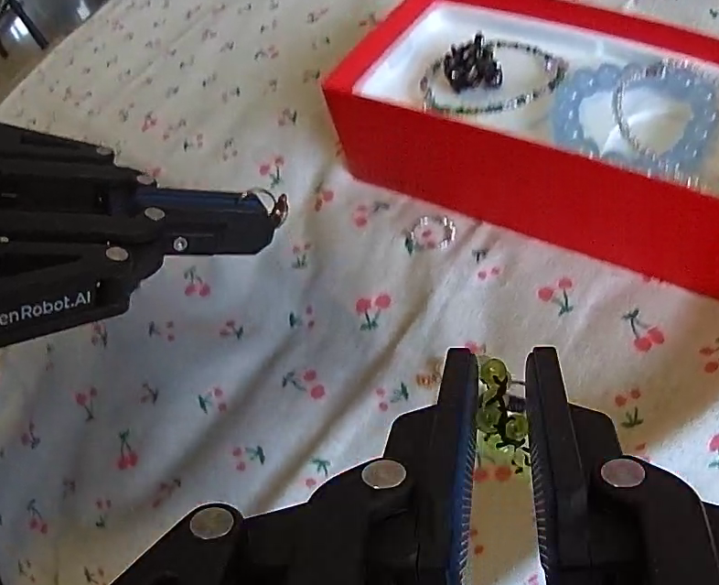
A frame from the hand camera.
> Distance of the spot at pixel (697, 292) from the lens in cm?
roughly 18.8 cm
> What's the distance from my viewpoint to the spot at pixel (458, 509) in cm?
roughly 7.7 cm
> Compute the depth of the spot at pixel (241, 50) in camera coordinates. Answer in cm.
roughly 34.1 cm
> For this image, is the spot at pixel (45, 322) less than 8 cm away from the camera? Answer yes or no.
no
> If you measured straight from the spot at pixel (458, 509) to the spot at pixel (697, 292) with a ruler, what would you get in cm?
roughly 16.3 cm
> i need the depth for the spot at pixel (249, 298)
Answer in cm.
roughly 24.7 cm
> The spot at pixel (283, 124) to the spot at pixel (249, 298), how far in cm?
roughly 9.7 cm
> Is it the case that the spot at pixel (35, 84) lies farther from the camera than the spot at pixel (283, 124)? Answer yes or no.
yes
